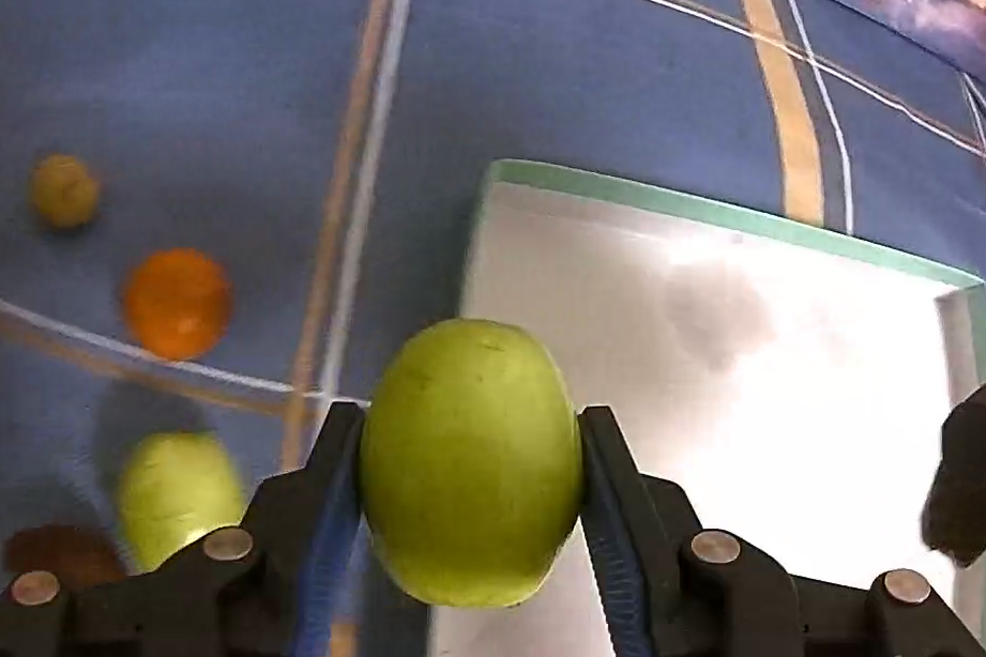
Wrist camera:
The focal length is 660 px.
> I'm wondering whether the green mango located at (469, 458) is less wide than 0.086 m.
Yes.
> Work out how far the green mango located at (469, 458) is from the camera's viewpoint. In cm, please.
9.7 cm.
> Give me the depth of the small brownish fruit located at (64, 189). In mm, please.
196 mm.
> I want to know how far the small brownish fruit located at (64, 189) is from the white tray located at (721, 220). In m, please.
0.250 m.
